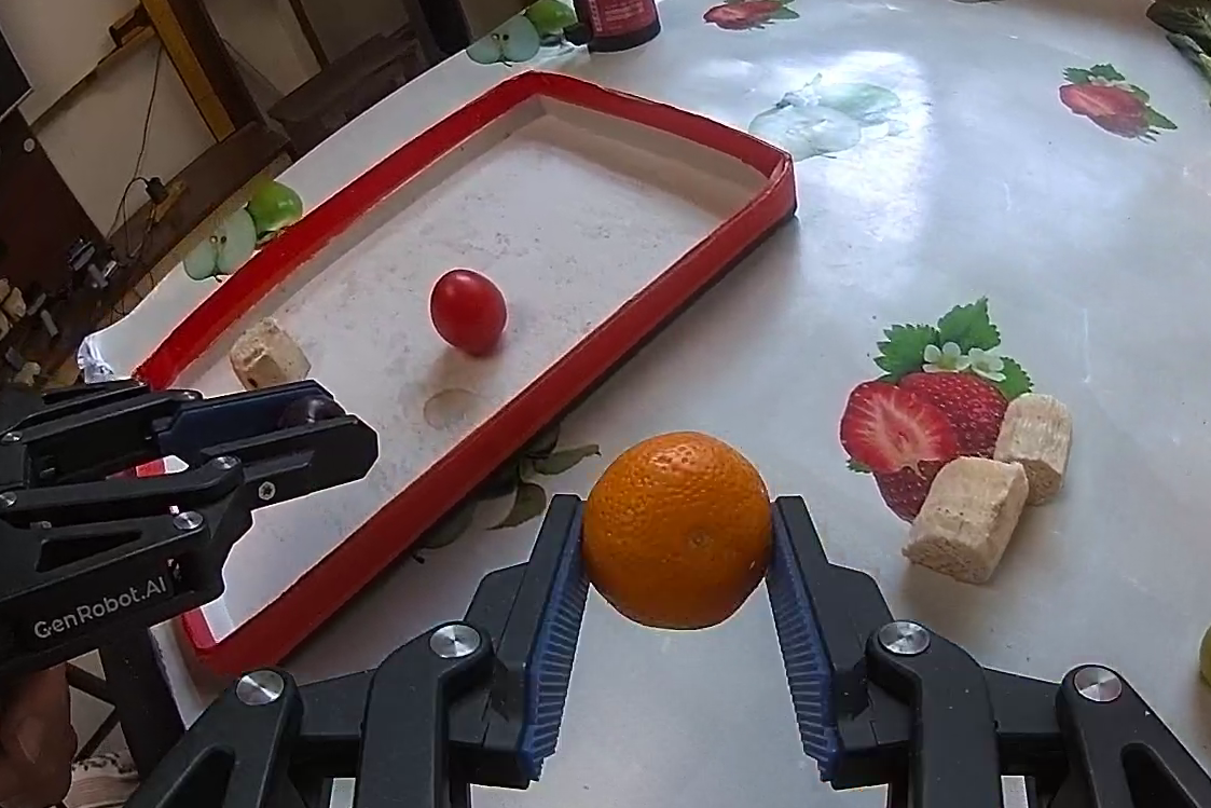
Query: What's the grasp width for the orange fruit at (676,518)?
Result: 3.2 centimetres
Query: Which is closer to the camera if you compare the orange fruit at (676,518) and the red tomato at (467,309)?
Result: The orange fruit
